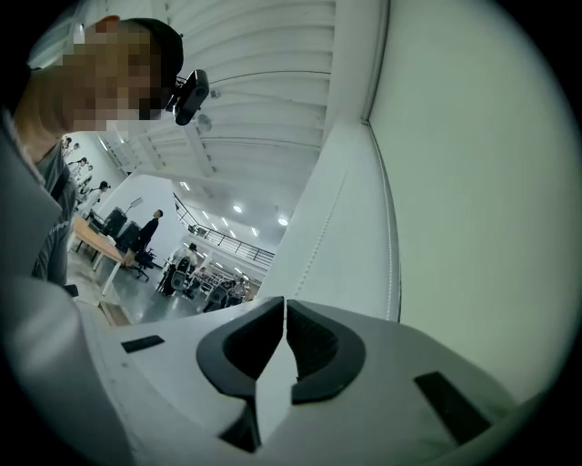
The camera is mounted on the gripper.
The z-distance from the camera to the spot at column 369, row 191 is 13 inches.
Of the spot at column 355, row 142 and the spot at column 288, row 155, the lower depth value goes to the spot at column 355, row 142.
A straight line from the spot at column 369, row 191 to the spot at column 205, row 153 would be 92 inches long.
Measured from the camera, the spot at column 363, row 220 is 11 inches away.
